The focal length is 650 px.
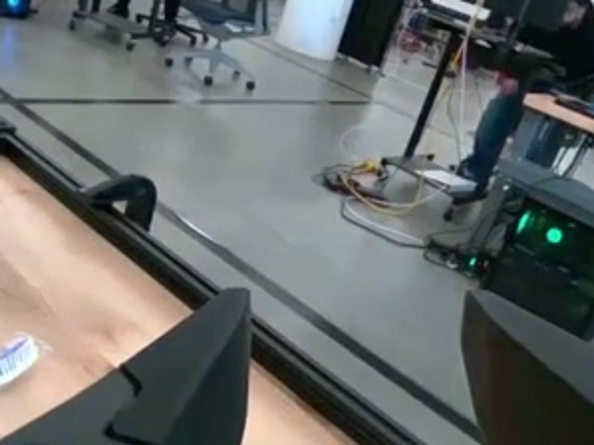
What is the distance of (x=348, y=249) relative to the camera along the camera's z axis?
2892 millimetres

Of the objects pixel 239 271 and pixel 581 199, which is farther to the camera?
pixel 581 199

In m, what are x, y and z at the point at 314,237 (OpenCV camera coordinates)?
(0.081, 0.066, 2.921)

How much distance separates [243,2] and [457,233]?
252.6 cm

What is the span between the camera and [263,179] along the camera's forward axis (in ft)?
10.93

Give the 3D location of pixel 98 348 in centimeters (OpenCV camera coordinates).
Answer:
(-13.4, 8.5, 43.9)

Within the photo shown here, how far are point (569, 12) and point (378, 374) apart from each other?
85.31 inches

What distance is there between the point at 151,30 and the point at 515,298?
11.901 ft

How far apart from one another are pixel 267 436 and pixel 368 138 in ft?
14.31

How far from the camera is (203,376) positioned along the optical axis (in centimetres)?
7.4

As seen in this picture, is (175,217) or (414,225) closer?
(175,217)

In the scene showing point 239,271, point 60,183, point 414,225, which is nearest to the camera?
point 60,183

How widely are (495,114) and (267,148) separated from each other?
1.30m

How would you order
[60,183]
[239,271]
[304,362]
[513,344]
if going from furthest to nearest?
1. [239,271]
2. [60,183]
3. [304,362]
4. [513,344]

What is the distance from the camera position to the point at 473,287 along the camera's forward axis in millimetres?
2954

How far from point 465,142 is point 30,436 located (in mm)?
4443

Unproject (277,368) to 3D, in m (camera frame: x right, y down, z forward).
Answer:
(-0.014, 0.106, 0.472)

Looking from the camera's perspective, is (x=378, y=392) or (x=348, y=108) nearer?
(x=378, y=392)

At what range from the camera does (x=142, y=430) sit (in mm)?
62

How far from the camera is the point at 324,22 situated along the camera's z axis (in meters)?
6.26

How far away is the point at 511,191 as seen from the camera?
9.751ft

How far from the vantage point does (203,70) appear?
16.402ft

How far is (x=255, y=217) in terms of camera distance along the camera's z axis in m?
2.90
